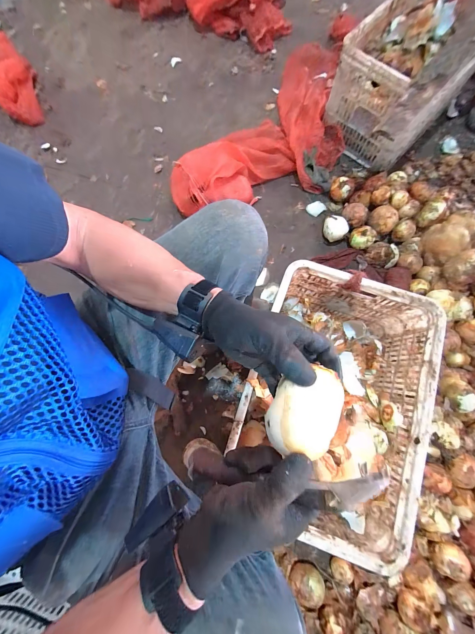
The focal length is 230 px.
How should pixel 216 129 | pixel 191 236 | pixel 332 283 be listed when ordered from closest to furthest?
pixel 191 236 → pixel 332 283 → pixel 216 129

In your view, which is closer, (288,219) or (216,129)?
(288,219)

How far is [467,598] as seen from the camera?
1.783ft

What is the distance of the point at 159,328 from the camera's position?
0.971 feet

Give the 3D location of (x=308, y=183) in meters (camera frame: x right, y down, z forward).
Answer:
(0.275, -0.515, 0.905)

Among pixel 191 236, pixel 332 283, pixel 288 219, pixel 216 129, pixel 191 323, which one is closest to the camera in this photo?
pixel 191 323

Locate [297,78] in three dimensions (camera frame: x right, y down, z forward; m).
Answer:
(0.278, -1.108, 1.089)

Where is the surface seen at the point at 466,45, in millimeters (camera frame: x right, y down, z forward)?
(665, -788, 682)

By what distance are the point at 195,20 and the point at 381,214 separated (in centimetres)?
141.9

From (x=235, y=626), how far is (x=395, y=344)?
0.627 m

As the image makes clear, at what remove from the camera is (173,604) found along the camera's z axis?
20.0cm

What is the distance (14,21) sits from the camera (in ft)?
4.137

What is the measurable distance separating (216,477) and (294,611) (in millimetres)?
195

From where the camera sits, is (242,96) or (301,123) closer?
(301,123)

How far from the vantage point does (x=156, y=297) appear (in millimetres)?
300

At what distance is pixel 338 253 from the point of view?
0.864 m

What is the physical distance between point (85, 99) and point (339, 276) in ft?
5.231

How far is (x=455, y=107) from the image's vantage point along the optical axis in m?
1.054

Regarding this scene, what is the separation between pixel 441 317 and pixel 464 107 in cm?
123.5

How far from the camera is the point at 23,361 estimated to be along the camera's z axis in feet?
0.642

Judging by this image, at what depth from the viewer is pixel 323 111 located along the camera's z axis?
3.070 ft

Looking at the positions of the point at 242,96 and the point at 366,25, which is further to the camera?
the point at 242,96

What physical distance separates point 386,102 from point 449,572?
4.377ft
